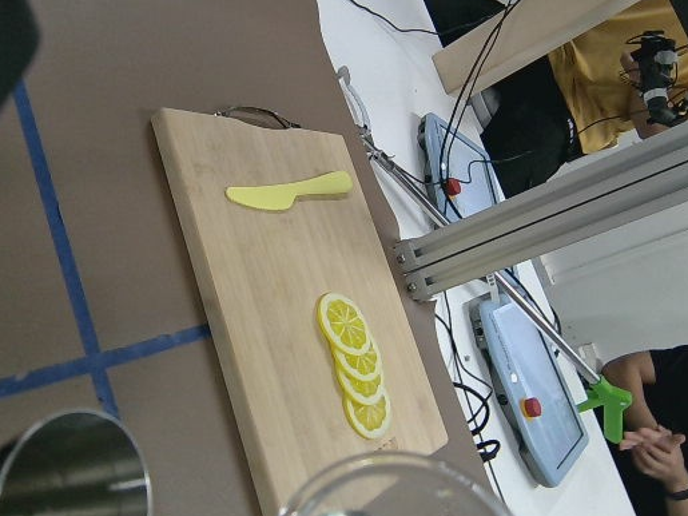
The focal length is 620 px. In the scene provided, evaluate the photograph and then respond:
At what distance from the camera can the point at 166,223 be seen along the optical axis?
45.0cm

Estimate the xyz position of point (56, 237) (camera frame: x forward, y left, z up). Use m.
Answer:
(0.379, 0.178, 0.013)

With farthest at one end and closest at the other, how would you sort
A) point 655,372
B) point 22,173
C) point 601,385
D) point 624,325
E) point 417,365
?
point 624,325 → point 655,372 → point 601,385 → point 417,365 → point 22,173

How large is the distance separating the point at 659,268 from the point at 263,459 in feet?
7.33

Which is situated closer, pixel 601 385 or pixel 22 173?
pixel 22 173

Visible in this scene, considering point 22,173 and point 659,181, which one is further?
point 659,181

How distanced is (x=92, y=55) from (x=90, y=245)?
15.5 centimetres

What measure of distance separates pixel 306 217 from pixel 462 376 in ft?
1.52

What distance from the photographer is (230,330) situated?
1.441ft

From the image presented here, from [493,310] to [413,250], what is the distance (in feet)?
1.31

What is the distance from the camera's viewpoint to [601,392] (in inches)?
43.42

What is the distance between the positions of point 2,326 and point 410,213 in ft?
2.30

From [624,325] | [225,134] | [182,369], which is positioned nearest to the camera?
[182,369]

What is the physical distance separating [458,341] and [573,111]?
2.876ft

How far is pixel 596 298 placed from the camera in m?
2.44

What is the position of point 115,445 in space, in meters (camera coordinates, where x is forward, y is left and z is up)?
(0.167, 0.061, -0.050)

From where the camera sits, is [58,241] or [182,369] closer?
[58,241]

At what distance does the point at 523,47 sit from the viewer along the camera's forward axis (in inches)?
47.38

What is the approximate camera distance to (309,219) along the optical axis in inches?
21.85

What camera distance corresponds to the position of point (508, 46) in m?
1.22

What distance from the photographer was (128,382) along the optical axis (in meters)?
0.38

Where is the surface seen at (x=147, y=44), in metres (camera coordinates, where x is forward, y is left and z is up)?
(0.499, 0.162, 0.176)

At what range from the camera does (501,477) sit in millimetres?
901
